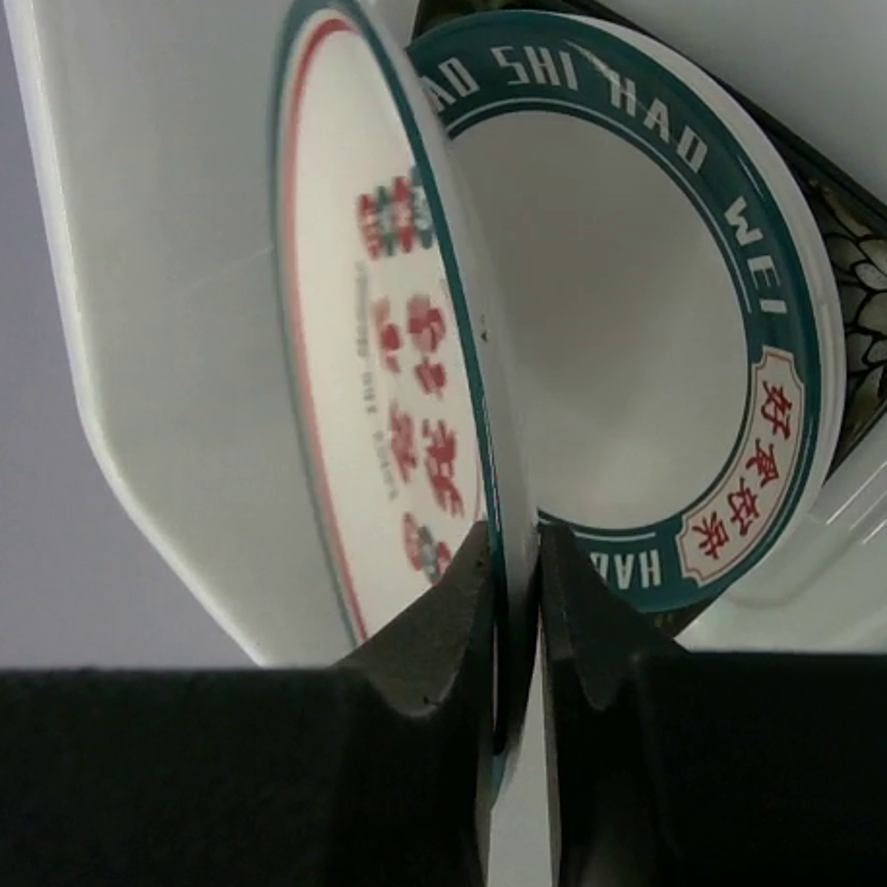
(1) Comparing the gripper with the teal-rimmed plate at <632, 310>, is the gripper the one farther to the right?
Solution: Nope.
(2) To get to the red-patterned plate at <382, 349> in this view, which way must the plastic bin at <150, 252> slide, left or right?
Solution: Right.
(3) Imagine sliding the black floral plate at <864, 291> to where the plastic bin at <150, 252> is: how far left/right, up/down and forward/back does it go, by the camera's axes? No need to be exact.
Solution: 22 cm left, 3 cm up, 6 cm forward.
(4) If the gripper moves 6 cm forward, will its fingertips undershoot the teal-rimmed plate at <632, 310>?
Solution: Yep.
